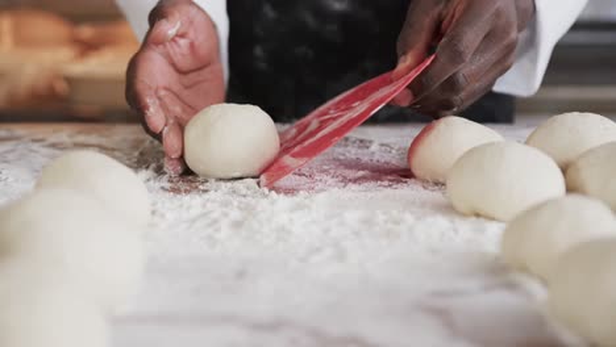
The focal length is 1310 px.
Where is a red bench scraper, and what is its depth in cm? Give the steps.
Pixel: (333, 122)
Endpoints: (261, 175), (433, 55)
Size in the image = sqrt((433 - 261)**2 + (175 - 55)**2) = 210 px
Real size ~ 14.1 cm
Depth = focal length * real size / size in the image = 1310 * 14.1 / 210 = 88.0 cm
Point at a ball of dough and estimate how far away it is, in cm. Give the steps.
Pixel: (503, 180)
Endpoints: (448, 187), (561, 174)
Size in the image = sqrt((561 - 448)**2 + (187 - 174)**2) = 114 px
Real size ~ 6.7 cm
Depth = focal length * real size / size in the image = 1310 * 6.7 / 114 = 77.0 cm
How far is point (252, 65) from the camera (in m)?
1.11
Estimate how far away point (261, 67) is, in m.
1.10
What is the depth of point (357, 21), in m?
1.07
